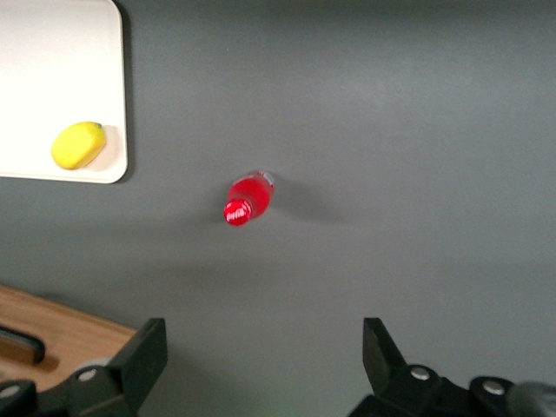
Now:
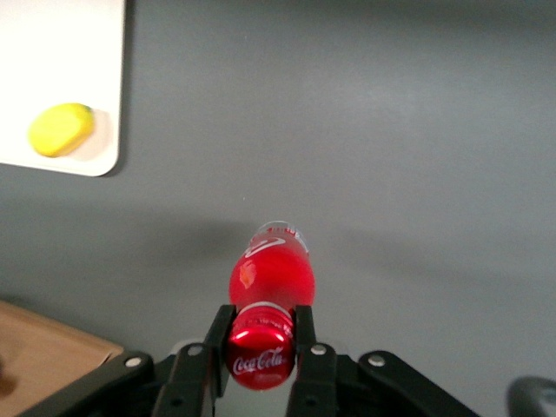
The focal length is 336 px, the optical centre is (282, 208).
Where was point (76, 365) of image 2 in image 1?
[105, 347]
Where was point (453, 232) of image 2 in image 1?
[435, 208]
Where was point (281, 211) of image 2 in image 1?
[274, 201]
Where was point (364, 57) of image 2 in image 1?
[335, 56]
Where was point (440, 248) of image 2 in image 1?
[423, 224]
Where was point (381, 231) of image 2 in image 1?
[367, 212]
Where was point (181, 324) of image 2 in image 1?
[194, 309]
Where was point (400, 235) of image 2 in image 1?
[385, 215]
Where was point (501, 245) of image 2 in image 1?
[482, 217]
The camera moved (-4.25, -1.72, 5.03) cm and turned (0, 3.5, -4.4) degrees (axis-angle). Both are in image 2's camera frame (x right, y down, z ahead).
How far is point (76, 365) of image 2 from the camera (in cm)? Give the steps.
Same point in image 1: (105, 347)
Lens distortion: small
Corrected for the turn = (105, 347) rotated by (0, -3.5, 4.4) degrees = (67, 337)
Shift in y = 337 - 365 = -28 px
Pixels from centre = 337 - 208 = 129 px
Depth = (focal length * move down - pixels from centre * move ahead) / shift = (336 * (-1.72) - 129 * 5.03) / (-28) = (-577.92 - 648.87) / (-28) = -1226.79 / (-28) = 43.8 cm
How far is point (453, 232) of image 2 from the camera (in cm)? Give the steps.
Same point in image 1: (435, 208)
Lens distortion: small
Corrected for the turn = (435, 208) rotated by (0, -3.5, 4.4) degrees = (410, 219)
Shift in x = 410 - 453 = -43 px
Pixels from centre = 410 - 282 = 128 px
Depth = (focal length * move right - pixels from centre * move ahead) / shift = (336 * (-4.25) - 128 * 5.03) / (-43) = (-1428 - 643.84) / (-43) = -2071.84 / (-43) = 48.2 cm
